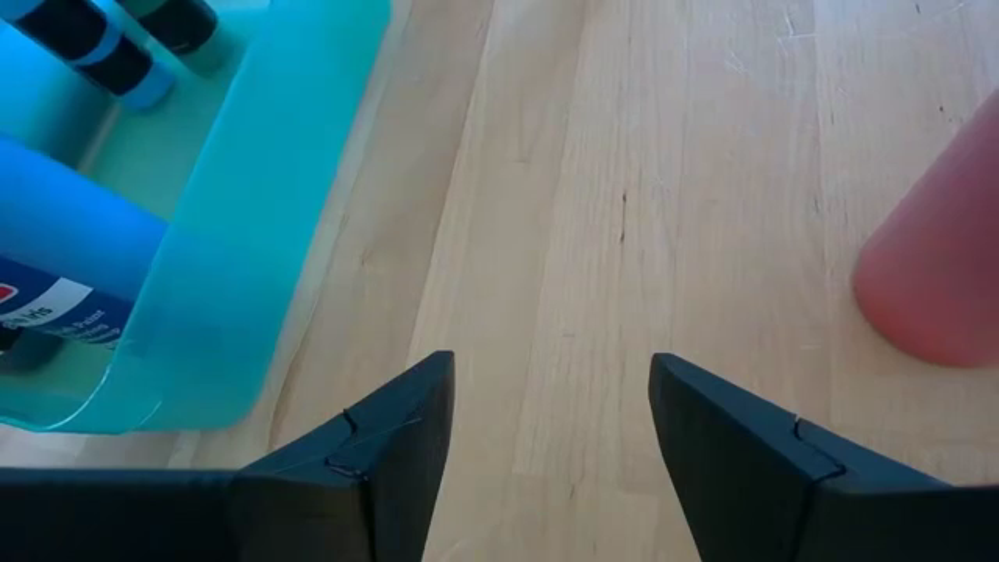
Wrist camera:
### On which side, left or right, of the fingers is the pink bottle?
right

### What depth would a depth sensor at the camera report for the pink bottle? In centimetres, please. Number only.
12.3

